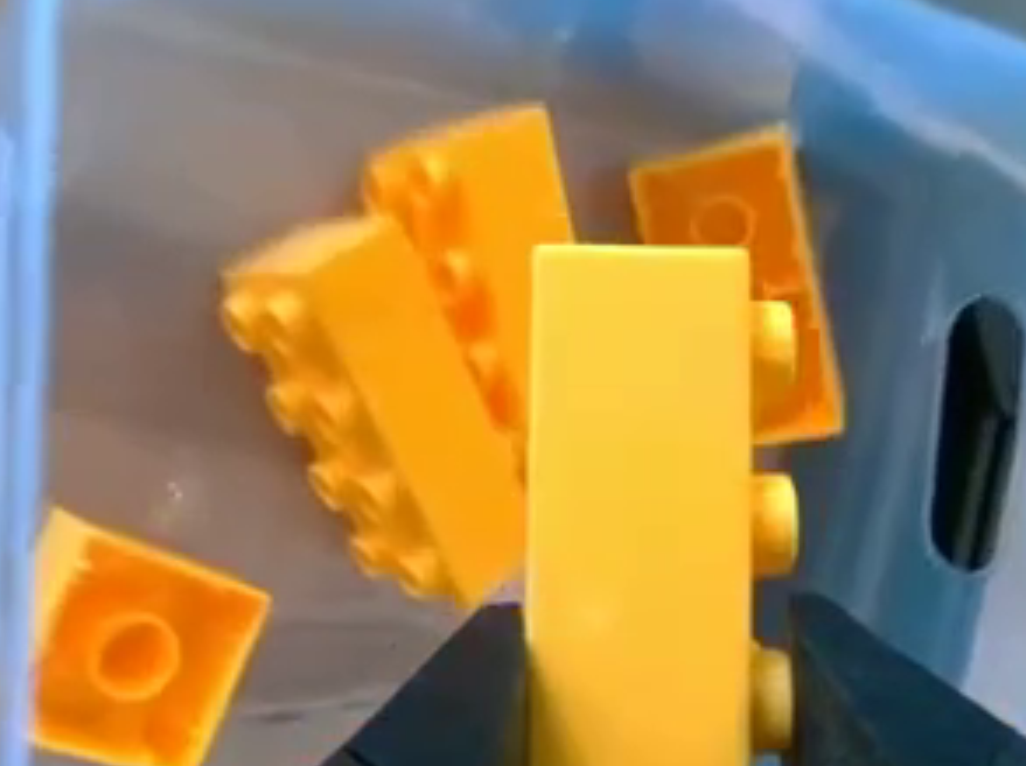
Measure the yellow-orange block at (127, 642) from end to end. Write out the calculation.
Actual span ~ 3.3 cm
Opposite edges: (83, 758), (163, 549)
Apparent span = sqrt((163 - 83)**2 + (758 - 549)**2) = 224 px
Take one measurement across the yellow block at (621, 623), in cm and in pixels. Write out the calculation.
Actual span ~ 1.9 cm
Opposite edges: (526, 622), (746, 626)
Apparent span = sqrt((746 - 526)**2 + (626 - 622)**2) = 220 px
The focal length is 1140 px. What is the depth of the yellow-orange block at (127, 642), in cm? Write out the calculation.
Distance from the camera = focal length * actual span / apparent span = 1140 * 3.3 / 224 = 16.8 cm
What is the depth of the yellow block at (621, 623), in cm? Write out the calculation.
Distance from the camera = focal length * actual span / apparent span = 1140 * 1.9 / 220 = 9.8 cm
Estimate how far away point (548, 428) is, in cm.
9.8
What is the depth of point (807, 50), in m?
0.201
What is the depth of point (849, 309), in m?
0.284
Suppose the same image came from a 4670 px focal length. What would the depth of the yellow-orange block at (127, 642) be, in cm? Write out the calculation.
Distance from the camera = focal length * actual span / apparent span = 4670 * 3.3 / 224 = 68.8 cm
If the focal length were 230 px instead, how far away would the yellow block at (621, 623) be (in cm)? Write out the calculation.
Distance from the camera = focal length * actual span / apparent span = 230 * 1.9 / 220 = 2.0 cm
